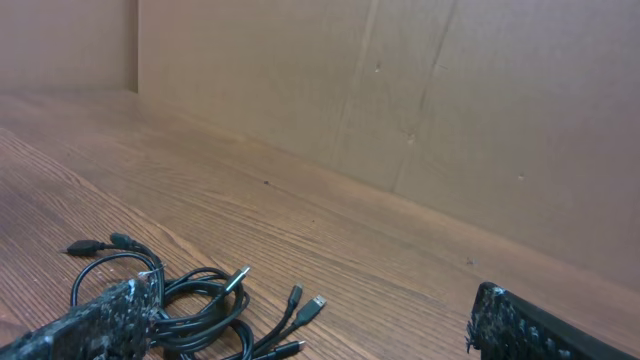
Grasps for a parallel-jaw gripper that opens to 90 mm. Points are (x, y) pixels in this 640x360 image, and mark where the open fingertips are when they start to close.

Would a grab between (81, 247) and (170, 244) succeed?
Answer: No

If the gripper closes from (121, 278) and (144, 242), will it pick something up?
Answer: Yes

